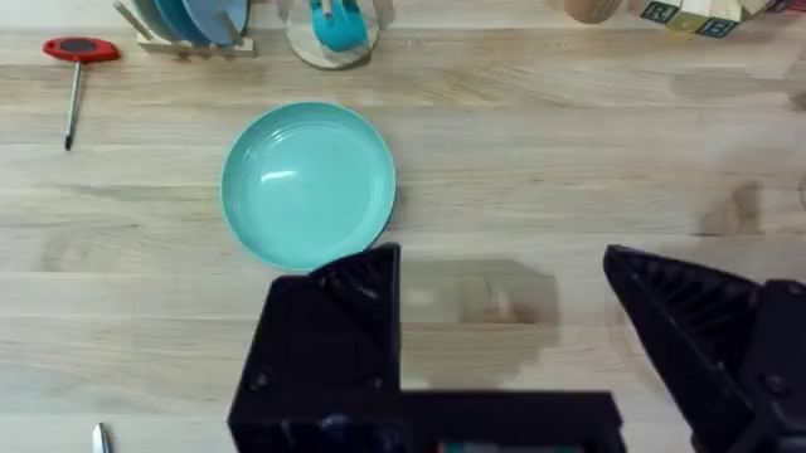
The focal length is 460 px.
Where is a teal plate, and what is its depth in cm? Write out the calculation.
Position in the image: (309, 167)
Opposite edges: (224, 214), (389, 153)
Apparent size = √((389 - 224)² + (214 - 153)²) = 176 px
Actual size ≈ 17.7 cm
Depth = focal length × actual size / apparent size = 460 × 17.7 / 176 = 46.3 cm
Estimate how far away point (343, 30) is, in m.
0.430
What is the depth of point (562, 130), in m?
0.490
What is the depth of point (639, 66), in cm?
50.2
